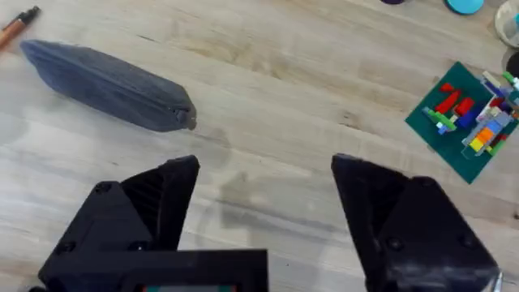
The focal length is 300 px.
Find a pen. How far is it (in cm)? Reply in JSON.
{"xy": [15, 27], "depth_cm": 46.1}
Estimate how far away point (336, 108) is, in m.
0.512
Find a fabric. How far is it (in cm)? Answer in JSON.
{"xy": [100, 80], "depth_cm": 38.5}
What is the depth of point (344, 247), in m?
0.483
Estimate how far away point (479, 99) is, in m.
0.541
